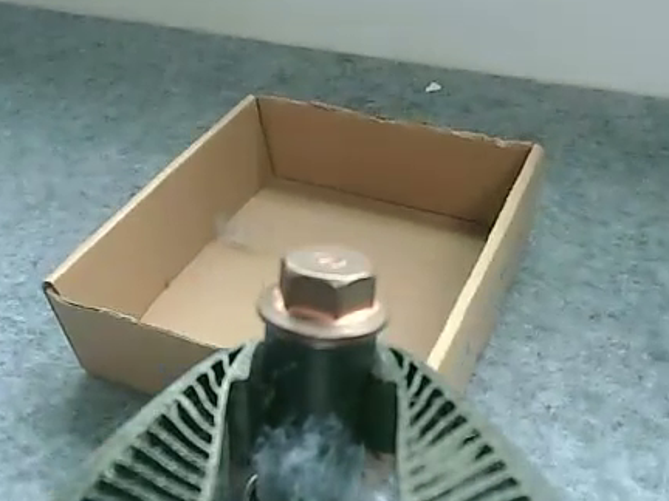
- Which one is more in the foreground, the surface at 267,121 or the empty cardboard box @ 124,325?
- The empty cardboard box @ 124,325
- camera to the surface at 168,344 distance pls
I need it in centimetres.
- Around 24.7 cm
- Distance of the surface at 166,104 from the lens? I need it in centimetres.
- Around 46.4 cm
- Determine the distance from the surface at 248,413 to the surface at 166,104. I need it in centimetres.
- Around 38.4 cm
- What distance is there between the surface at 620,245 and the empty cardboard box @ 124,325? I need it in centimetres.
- Around 22.5 cm
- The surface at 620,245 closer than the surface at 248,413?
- No
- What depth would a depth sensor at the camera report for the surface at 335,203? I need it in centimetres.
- Around 36.6 cm
